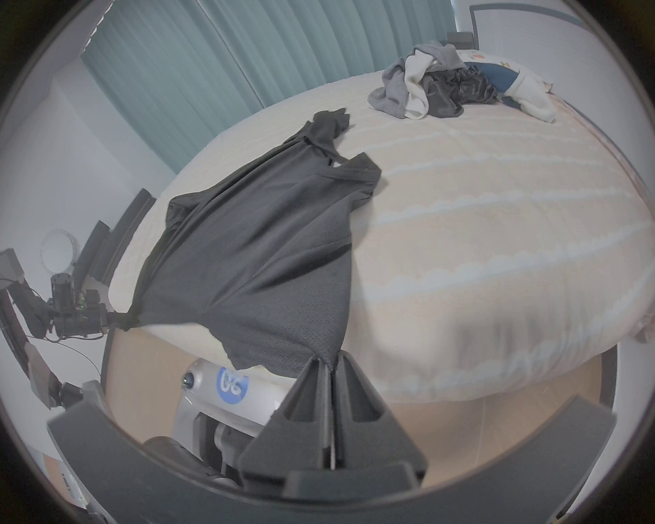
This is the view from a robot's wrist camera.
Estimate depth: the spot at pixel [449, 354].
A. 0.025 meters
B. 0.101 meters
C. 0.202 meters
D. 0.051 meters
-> B
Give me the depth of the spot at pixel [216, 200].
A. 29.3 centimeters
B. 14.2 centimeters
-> A
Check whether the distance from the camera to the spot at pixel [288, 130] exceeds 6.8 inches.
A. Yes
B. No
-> A
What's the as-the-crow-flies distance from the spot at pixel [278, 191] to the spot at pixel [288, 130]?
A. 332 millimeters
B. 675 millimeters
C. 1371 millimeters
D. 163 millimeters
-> A
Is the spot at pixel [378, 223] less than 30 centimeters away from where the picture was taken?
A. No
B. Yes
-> B
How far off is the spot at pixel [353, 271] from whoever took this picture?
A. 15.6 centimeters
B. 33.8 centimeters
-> A
